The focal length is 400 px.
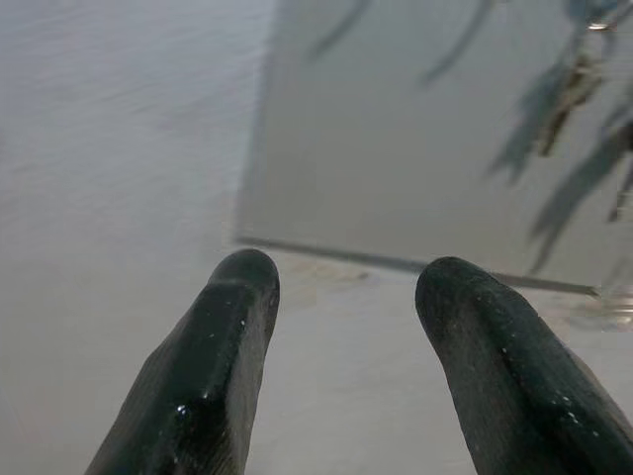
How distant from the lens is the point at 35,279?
23.5cm

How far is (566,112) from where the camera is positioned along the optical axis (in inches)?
8.91

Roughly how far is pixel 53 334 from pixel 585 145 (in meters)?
0.34

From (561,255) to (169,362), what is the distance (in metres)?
0.29

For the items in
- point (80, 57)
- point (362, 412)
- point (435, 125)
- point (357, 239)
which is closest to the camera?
point (80, 57)

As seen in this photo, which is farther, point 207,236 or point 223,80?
point 207,236

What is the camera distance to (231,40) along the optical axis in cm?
19.1

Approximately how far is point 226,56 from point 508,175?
6.76 inches

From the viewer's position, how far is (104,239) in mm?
230

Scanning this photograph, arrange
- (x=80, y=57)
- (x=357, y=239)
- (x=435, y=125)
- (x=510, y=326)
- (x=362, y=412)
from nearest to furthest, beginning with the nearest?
(x=510, y=326), (x=80, y=57), (x=435, y=125), (x=357, y=239), (x=362, y=412)

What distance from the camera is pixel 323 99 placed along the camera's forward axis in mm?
207

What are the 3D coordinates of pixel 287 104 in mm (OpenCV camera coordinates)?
(-16, -68, 207)

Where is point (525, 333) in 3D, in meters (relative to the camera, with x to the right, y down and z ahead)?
(0.034, 0.016, 0.066)

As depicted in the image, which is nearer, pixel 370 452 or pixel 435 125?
pixel 435 125

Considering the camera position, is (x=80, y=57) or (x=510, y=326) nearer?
(x=510, y=326)

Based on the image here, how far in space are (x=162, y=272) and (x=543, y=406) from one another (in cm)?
22.7

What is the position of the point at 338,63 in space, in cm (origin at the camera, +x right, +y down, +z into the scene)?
(1.0, -8.6, 20.0)

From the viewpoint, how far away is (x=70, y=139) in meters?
0.20

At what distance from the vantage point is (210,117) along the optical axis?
0.677 ft

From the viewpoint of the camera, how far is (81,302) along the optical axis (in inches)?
9.72

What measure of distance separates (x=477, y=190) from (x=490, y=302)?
0.18 meters

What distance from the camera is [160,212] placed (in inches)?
8.95

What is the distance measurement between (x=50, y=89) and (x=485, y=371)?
0.712 feet
